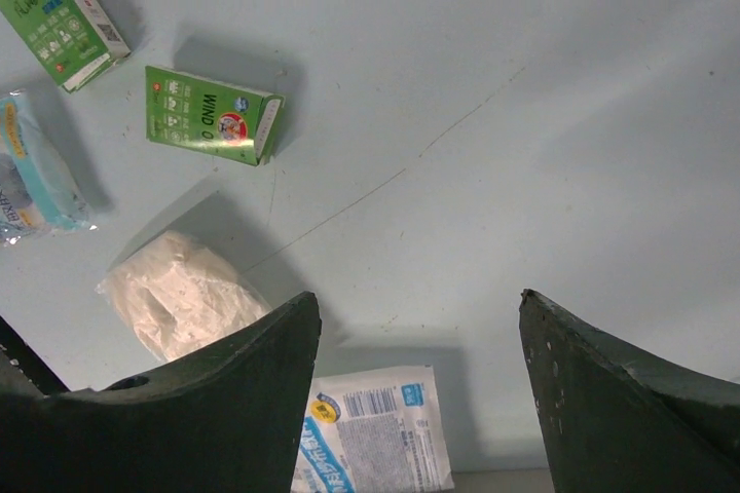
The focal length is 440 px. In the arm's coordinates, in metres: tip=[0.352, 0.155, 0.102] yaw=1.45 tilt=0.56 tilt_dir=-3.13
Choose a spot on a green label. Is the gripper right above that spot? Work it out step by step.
Green label: pixel (212, 117)
Going straight down, the gripper lands at: (433, 227)
Gap right in the image ≈ -0.102 m
Gap up in the image ≈ 0.057 m
Image right, in the arm's axes = (cos(yaw), sin(yaw)) = (cos(1.45), sin(1.45)) = (0.121, 0.993)
Image up, in the arm's axes = (-sin(yaw), cos(yaw)) = (-0.993, 0.121)
Move = gap right × image right + gap up × image up = -0.102 × (0.121, 0.993) + 0.057 × (-0.993, 0.121) = (-0.069, -0.094) m
New position = tip + move = (0.352, 0.155) + (-0.069, -0.094) = (0.283, 0.061) m
Length of the move = √((-0.069)² + (-0.094)²) = 0.117 m
Lined up (within 0.02 m)? 0.117 ≥ 0.02, so no
